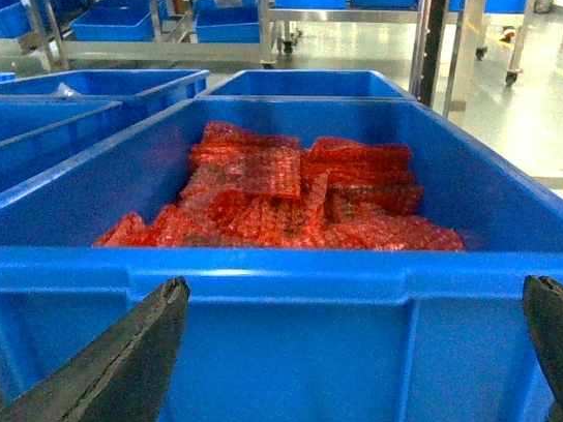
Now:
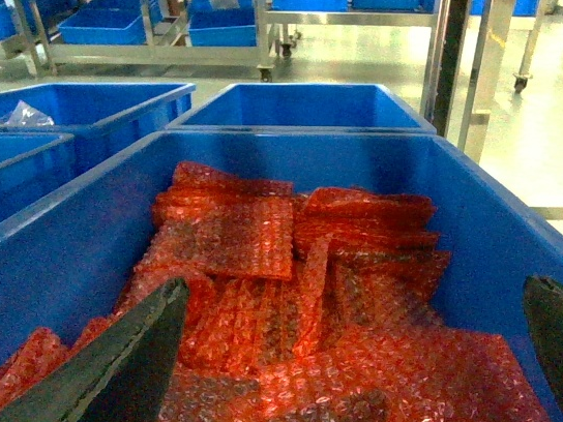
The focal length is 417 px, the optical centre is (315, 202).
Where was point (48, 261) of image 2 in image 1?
[130, 170]
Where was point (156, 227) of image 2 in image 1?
[193, 168]
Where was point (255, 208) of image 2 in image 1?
[270, 154]
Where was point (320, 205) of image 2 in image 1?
[321, 150]
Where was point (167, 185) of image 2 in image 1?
[199, 139]
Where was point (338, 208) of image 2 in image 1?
[336, 153]
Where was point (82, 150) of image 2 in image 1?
[126, 114]
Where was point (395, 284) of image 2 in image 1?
[380, 210]
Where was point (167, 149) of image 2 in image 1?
[198, 112]
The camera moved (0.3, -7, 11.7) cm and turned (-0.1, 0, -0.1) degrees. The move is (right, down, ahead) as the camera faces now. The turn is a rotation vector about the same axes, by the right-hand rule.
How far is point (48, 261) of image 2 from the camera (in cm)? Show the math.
In image 1: (130, 170)
Lens distortion: small
With the camera's turn undone = (130, 170) rotated by (0.1, 0, 0.1) degrees = (130, 169)
Shift in y = 169 - 261 = -92 px
Pixels from centre = 169 - 202 = -33 px
Depth = (focal length × move down - pixels from centre × move ahead) / shift = (417 × (-7) - (-33) × 11.7) / (-92) = (-2919 - (-386.1)) / (-92) = -2532.9 / (-92) = 27.5 cm
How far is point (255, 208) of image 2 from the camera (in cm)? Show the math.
In image 1: (270, 154)
Lens distortion: small
With the camera's turn undone = (270, 154) rotated by (0.1, 0, 0.1) degrees = (270, 153)
Shift in y = 153 - 208 = -55 px
Pixels from centre = 153 - 202 = -49 px
Depth = (focal length × move down - pixels from centre × move ahead) / shift = (417 × (-7) - (-49) × 11.7) / (-55) = (-2919 - (-573.3)) / (-55) = -2345.7 / (-55) = 42.6 cm
